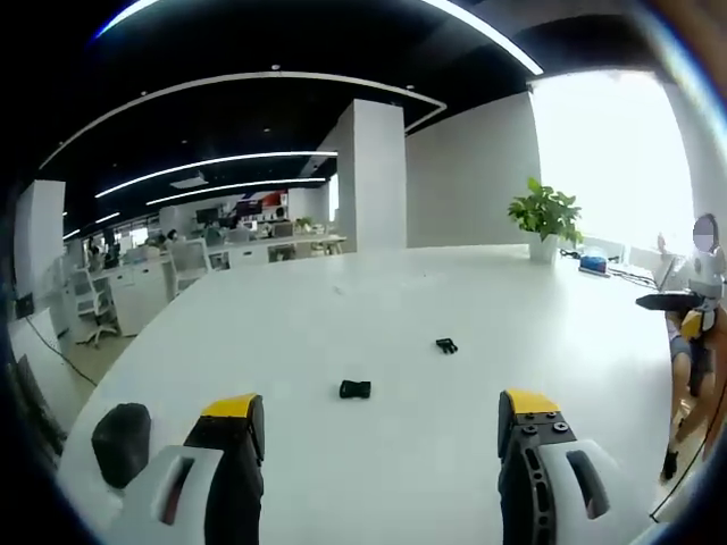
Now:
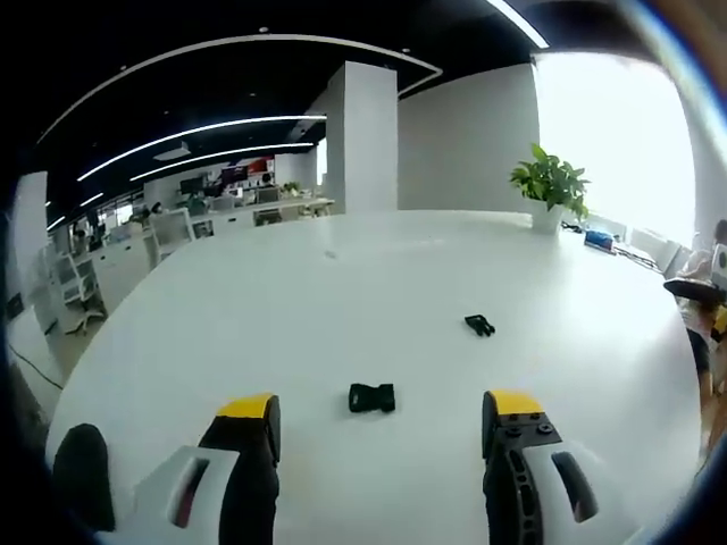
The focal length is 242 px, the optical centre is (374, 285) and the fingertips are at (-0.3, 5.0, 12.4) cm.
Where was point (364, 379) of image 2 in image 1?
[351, 378]
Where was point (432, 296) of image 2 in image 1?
[415, 324]
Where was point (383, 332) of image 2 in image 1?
[371, 348]
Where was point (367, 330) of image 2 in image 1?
[359, 347]
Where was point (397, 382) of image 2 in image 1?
[374, 380]
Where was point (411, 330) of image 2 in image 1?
[392, 348]
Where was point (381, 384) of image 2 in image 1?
[362, 381]
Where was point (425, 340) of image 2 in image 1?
[401, 355]
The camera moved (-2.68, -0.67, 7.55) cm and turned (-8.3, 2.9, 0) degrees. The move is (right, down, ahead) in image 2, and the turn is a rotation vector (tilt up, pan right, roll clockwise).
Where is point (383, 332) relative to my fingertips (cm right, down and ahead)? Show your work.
Same point in image 1: (371, 348)
Lens distortion: small
Corrected for the turn = (371, 348) rotated by (8.3, -2.9, 0) degrees = (359, 312)
Shift in x = 359 − 383 = -24 px
Pixels from centre = 359 − 374 = -15 px
Depth = (focal length × move right − pixels from centre × move ahead) / shift = (242 × (-2.68) − (-15) × 7.55) / (-24) = (-648.56 − (-113.25)) / (-24) = -535.31 / (-24) = 22.3 cm
Right of the camera = (x − centre x) × depth / focal length = (383 − 374) × 22.3 / 242 = 0.8 cm
Down from the camera = (y − centre y) × depth / focal length = (332 − 285) × 22.3 / 242 = 4.3 cm
From the fingertips = (right, down, depth) − fingertips = (0.8, 4.3, 22.3) − (-0.3, 5.0, 12.4) = (1.1, -0.7, 9.9) cm
Is that point where the fingertips would close? no
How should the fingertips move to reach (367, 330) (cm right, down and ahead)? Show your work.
Same point in image 1: (359, 347)
Lens distortion: small
Corrected for the turn = (359, 347) rotated by (8.3, -2.9, 0) degrees = (347, 311)
Shift in x = 347 − 367 = -20 px
Pixels from centre = 347 − 374 = -27 px
Depth = (focal length × move right − pixels from centre × move ahead) / shift = (242 × (-2.68) − (-27) × 7.55) / (-20) = (-648.56 − (-203.85)) / (-20) = -444.71 / (-20) = 22.2 cm
Right of the camera = (x − centre x) × depth / focal length = (367 − 374) × 22.2 / 242 = -0.6 cm
Down from the camera = (y − centre y) × depth / focal length = (330 − 285) × 22.2 / 242 = 4.1 cm
From the fingertips = (right, down, depth) − fingertips = (-0.6, 4.1, 22.2) − (-0.3, 5.0, 12.4) = (-0.3, -0.9, 9.8) cm
Is that point where the fingertips would close? no
